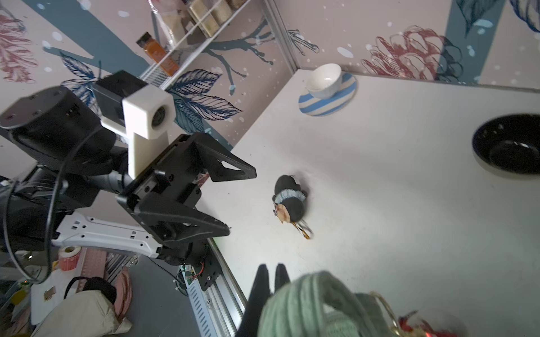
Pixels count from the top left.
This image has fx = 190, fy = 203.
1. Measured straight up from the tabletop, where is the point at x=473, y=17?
approximately 0.111 metres
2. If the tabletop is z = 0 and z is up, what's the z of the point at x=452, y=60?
approximately 0.026 metres
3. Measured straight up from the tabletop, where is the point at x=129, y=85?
approximately 0.431 metres
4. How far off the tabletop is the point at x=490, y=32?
approximately 0.081 metres
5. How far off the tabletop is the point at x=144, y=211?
approximately 0.372 metres
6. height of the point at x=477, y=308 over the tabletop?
approximately 0.000 metres
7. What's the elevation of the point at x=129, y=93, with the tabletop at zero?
approximately 0.429 metres
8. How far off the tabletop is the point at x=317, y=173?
approximately 0.000 metres
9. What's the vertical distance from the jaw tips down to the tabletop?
approximately 0.358 metres
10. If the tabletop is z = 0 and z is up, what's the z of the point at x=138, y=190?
approximately 0.374 metres
